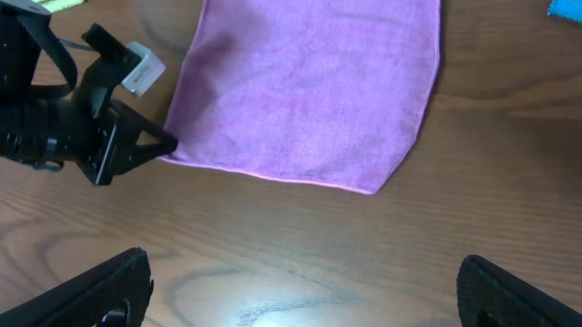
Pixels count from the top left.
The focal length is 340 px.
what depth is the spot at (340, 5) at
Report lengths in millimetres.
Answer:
Close to 373mm.
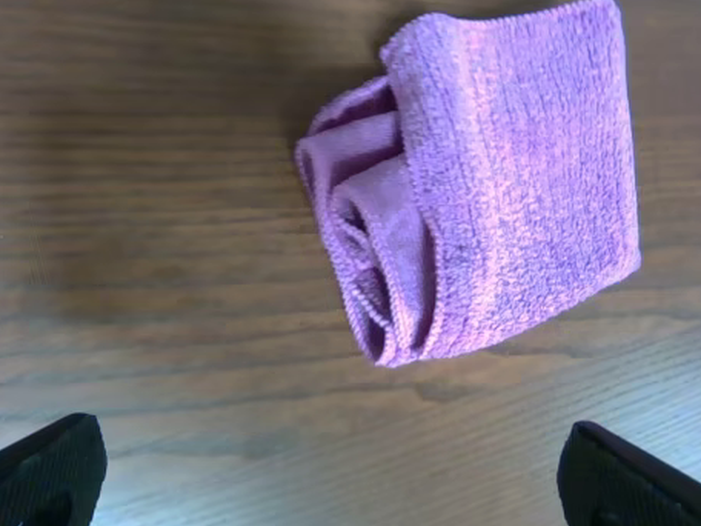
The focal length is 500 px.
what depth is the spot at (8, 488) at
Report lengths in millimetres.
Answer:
Close to 67mm.
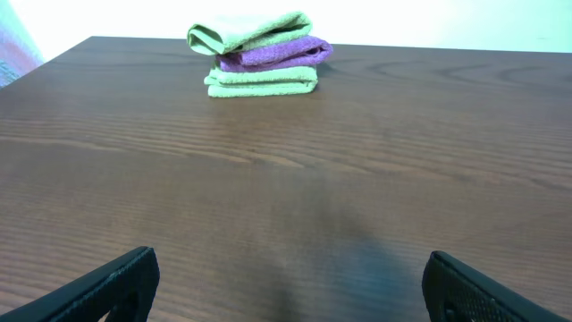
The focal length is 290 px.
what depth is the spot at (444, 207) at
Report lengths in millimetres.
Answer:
Close to 276mm.
